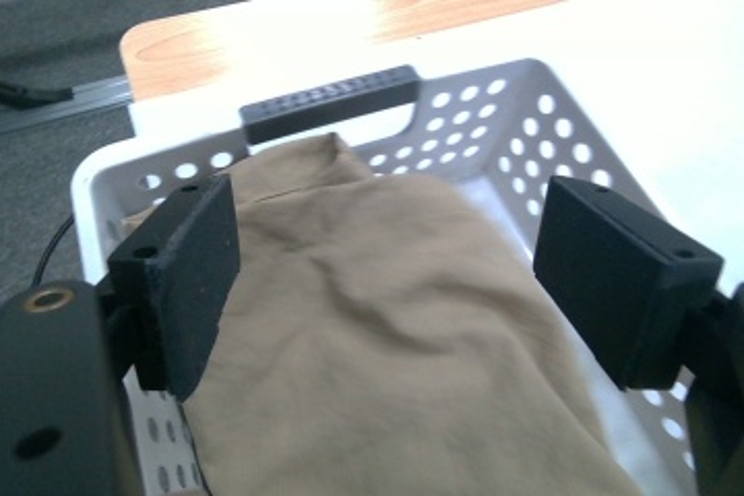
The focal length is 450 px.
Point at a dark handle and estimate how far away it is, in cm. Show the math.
Pixel: (331, 100)
Endpoints: (245, 126), (420, 79)
Size in pixels = √((420 − 245)² + (126 − 79)²) = 181 px
True size ≈ 7.7 cm
Distance = focal length × true size ÷ size in pixels = 450 × 7.7 ÷ 181 = 19.1 cm
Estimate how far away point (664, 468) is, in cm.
20.5
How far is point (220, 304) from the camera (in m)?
0.098
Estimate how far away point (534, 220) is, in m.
0.243
